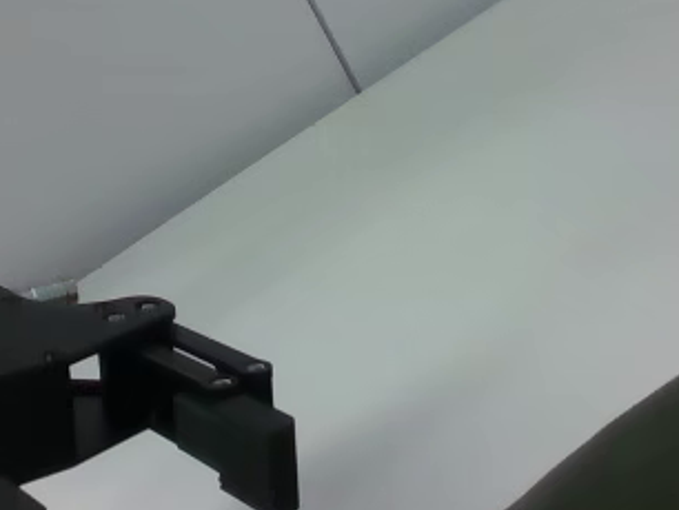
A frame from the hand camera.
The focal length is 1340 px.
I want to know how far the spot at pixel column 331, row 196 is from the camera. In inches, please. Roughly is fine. 29 inches.
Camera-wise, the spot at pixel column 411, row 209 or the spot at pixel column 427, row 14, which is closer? The spot at pixel column 411, row 209.
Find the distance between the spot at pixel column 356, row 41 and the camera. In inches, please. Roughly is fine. 34 inches.
